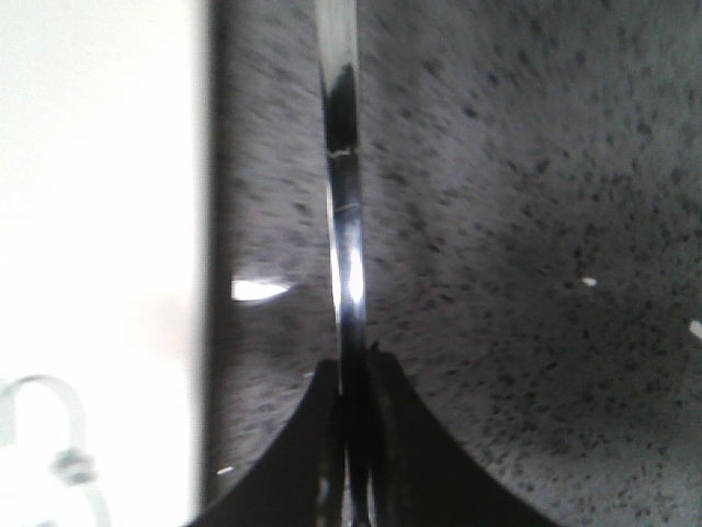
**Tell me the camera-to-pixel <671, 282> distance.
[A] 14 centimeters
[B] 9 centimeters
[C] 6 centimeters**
[A]

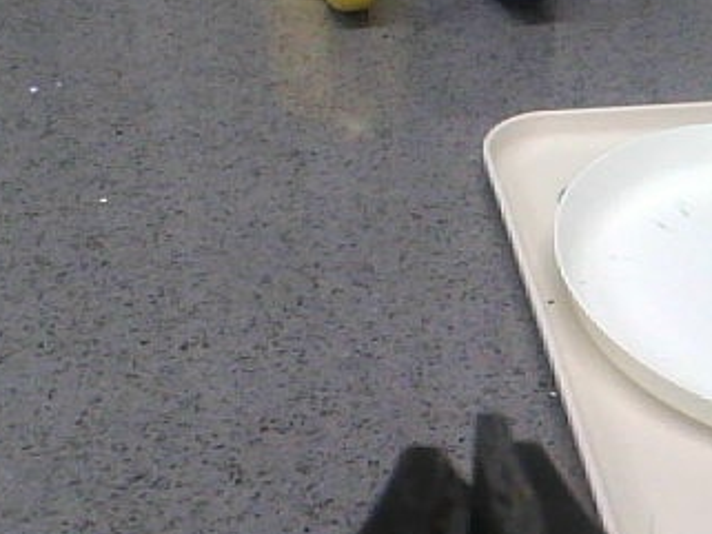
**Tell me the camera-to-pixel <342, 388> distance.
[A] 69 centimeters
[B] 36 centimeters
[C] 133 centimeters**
[B]

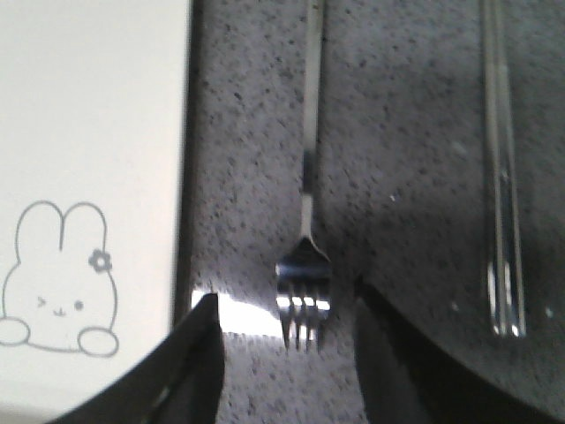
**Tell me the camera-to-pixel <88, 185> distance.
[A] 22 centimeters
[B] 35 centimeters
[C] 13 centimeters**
[A]

